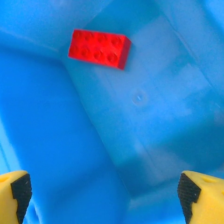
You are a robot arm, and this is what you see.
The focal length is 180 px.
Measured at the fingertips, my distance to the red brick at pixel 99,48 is 5 in.
